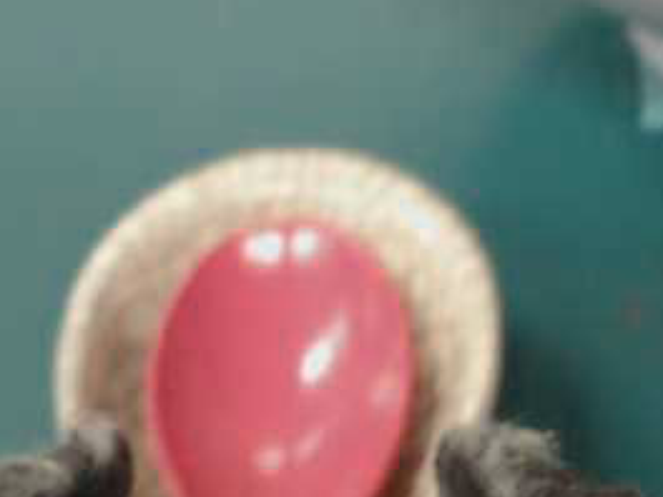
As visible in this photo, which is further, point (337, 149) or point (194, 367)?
point (337, 149)

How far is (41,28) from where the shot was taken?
1.086 ft

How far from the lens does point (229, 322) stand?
9.69 inches

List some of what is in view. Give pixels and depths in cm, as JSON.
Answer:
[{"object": "spoon", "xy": [262, 445], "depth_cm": 23.3}]

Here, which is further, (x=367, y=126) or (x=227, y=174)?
(x=367, y=126)

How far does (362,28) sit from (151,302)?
3.82 inches

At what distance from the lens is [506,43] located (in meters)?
0.317

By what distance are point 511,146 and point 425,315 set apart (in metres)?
0.066

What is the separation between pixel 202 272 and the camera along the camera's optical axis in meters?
0.249

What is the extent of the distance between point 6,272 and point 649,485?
0.380 ft

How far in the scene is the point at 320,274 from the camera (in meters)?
0.247

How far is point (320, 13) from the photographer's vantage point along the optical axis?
328 millimetres

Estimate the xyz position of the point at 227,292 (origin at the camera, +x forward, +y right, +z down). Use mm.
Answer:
(248, -16, 7)

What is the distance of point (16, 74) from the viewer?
0.321 metres

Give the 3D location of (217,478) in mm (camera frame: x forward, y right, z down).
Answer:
(227, -16, 32)

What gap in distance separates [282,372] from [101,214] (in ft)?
0.213

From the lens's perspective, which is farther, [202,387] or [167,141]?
[167,141]

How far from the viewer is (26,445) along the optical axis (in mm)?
253
